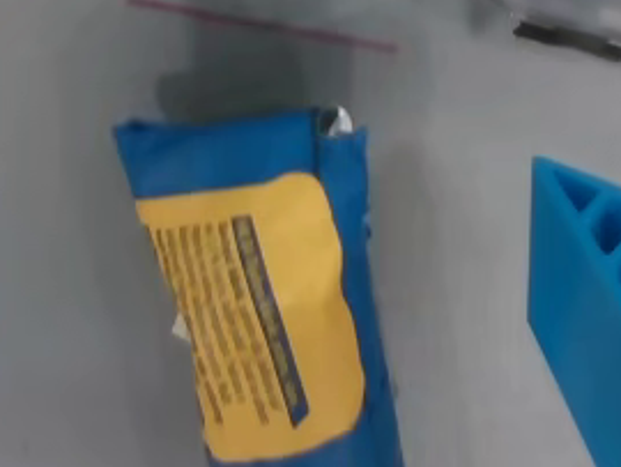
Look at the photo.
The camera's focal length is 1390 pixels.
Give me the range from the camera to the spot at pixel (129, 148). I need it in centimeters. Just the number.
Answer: 22.4
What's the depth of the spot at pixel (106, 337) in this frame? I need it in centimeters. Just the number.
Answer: 25.9
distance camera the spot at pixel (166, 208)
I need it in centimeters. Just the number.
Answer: 22.3
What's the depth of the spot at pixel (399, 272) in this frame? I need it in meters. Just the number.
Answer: 0.255
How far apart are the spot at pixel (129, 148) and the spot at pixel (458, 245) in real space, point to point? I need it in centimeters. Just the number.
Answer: 6.5
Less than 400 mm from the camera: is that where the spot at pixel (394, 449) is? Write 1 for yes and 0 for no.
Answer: 1
